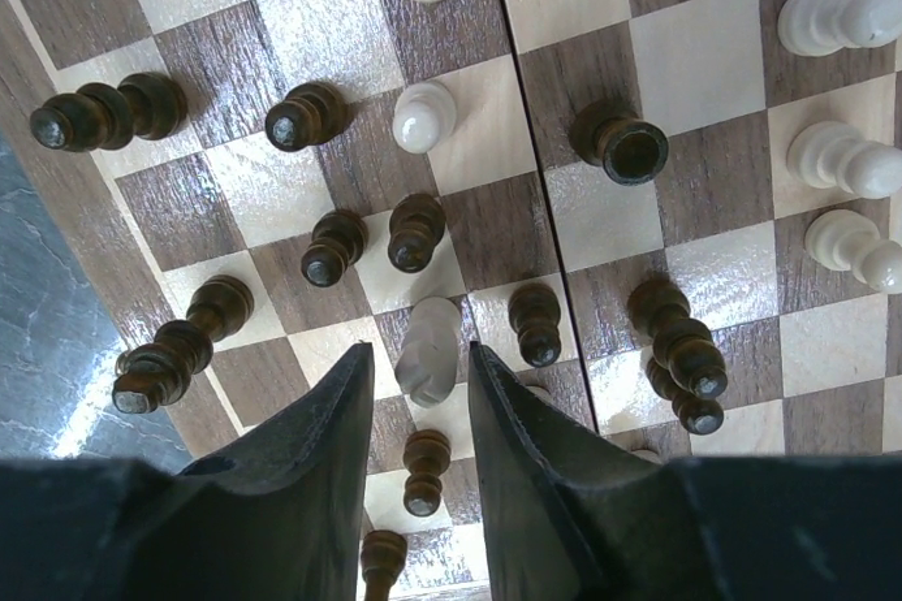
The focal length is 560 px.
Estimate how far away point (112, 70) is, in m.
0.148
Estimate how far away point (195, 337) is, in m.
0.145
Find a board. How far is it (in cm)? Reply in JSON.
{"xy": [197, 204], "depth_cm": 16.3}
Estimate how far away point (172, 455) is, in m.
0.238
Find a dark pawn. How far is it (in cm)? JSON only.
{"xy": [86, 120], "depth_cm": 11.8}
